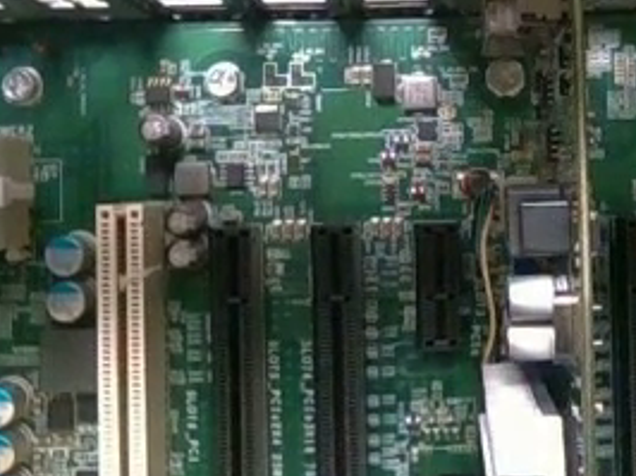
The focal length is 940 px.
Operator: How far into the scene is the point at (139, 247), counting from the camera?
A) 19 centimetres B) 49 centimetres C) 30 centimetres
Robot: A
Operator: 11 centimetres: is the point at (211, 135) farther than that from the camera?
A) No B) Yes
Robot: B
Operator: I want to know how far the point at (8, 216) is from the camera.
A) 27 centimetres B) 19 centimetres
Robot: B
